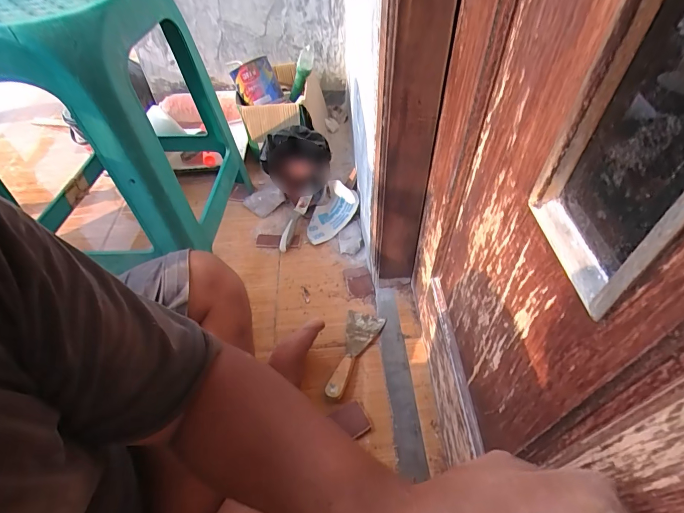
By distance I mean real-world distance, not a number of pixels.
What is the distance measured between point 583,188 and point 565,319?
82 mm

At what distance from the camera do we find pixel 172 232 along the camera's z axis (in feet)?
1.92

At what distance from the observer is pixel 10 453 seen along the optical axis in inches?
6.67

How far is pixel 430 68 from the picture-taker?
0.41m

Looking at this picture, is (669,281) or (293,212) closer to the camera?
(669,281)

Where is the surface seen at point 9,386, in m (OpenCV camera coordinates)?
(-0.157, 0.061, 0.174)

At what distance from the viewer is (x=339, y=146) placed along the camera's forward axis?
103.4 centimetres

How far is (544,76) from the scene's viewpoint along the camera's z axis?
0.25 meters

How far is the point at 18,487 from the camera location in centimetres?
17.2

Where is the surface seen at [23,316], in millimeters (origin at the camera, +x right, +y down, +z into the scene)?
(-159, 30, 183)

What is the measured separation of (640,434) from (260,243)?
2.358 ft

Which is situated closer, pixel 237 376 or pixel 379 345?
pixel 237 376

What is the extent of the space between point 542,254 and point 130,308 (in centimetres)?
29.2

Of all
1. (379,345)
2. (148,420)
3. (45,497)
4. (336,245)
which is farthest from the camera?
(336,245)

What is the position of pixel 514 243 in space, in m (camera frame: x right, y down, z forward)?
(0.140, -0.011, 0.299)

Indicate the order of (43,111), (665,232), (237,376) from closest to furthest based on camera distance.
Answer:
1. (665,232)
2. (237,376)
3. (43,111)

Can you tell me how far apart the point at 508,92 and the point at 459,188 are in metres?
0.14

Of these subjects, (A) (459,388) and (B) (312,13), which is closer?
(A) (459,388)

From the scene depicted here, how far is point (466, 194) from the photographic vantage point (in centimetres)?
40.5

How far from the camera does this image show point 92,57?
17.16 inches

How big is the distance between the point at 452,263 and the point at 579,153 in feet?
0.83

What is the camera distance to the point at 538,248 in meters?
0.26

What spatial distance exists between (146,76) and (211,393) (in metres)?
1.12
